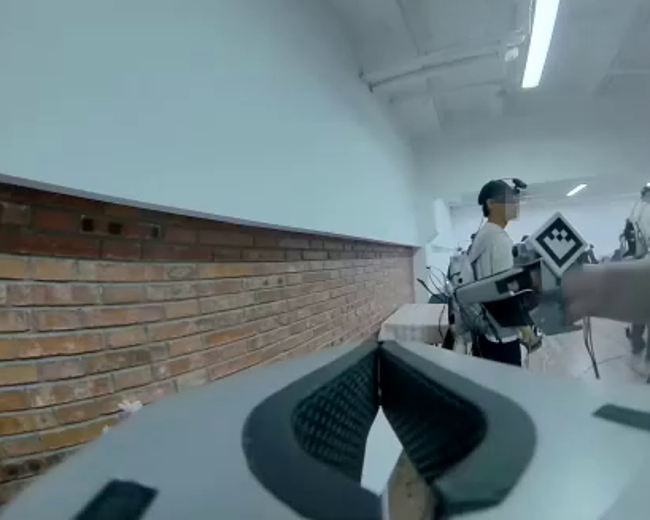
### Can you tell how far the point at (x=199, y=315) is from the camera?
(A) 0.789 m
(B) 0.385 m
(A) 0.789 m

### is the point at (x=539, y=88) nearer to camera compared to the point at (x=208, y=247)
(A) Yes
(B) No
(B) No

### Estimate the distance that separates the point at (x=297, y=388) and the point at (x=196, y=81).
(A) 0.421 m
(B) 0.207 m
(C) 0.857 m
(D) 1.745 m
(C) 0.857 m

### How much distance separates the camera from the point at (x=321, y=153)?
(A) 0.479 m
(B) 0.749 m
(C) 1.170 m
(C) 1.170 m

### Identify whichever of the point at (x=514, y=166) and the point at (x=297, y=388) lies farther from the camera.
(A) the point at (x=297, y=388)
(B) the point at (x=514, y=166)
(B) the point at (x=514, y=166)

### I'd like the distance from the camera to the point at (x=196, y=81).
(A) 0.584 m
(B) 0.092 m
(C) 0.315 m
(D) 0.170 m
(A) 0.584 m

